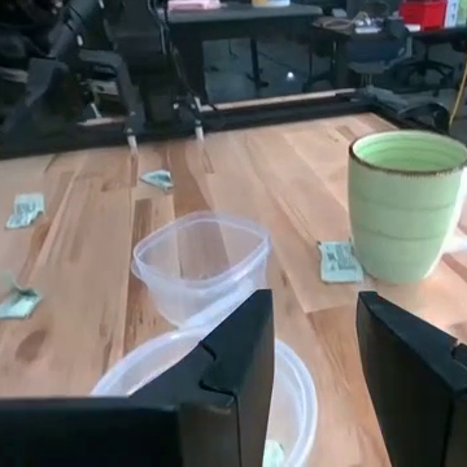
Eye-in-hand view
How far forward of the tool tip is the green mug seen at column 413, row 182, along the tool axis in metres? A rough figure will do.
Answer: About 0.17 meters.
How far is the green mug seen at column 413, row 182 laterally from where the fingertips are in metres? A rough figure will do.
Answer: Right by 0.08 meters.
